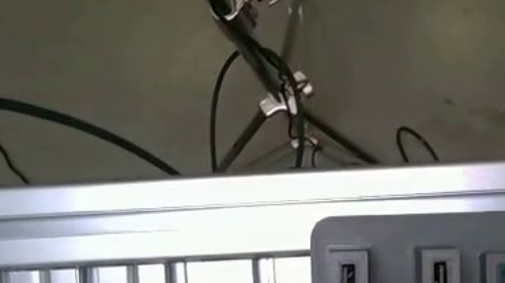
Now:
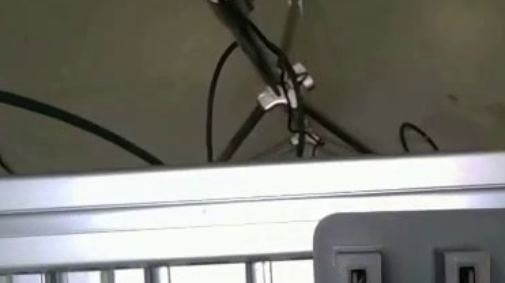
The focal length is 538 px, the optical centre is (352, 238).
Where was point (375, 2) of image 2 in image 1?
[372, 9]
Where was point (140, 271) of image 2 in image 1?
[161, 266]
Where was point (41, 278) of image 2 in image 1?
[75, 272]
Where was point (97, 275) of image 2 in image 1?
[123, 270]
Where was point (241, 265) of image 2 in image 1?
[248, 262]
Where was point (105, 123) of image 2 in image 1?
[111, 127]
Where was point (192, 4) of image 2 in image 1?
[195, 12]
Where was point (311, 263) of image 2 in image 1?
[308, 259]
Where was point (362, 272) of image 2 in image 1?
[352, 267]
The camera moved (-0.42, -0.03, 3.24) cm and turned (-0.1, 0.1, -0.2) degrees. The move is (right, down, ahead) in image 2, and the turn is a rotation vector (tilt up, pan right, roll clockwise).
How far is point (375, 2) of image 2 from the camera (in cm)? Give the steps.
Same point in image 1: (372, 9)
Lens distortion: small
With the camera's turn undone = (372, 9) rotated by (0.1, -0.1, 0.2) degrees = (372, 8)
Parallax in y = 8 - 2 = 6 px, too small to triangulate
Depth ≈ 106.4 cm
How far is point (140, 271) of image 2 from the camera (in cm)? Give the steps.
Same point in image 1: (161, 266)
Lens distortion: small
With the camera's turn undone = (161, 266) rotated by (0.1, -0.1, 0.2) degrees = (160, 264)
Parallax in x = 160 - 140 = 20 px
Pixels from centre = 160 - 352 = -192 px
Depth = (focal length × move right - pixels from centre × move ahead) / parallax = (538 × (-0.42) - (-192) × 3.24) / 20 = (-225.96 - (-622.08)) / 20 = 396.12 / 20 = 19.8 cm
